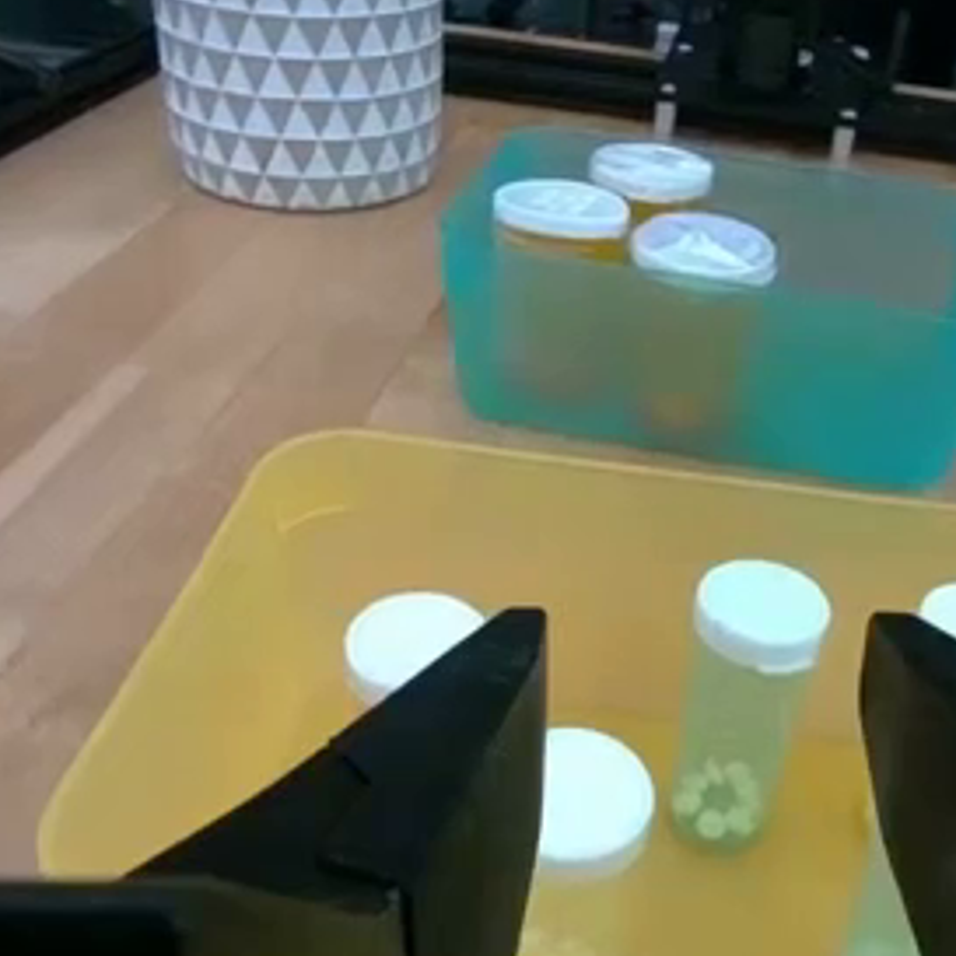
Operator: In three-dimensional space, how far apart are the small bottle at (x=761, y=604) and the yellow bin at (x=372, y=513), in inches?
Robot: 3.7 in.
Operator: How much is the width of the small bottle at (x=761, y=604), in inches?
Robot: 0.8 in.
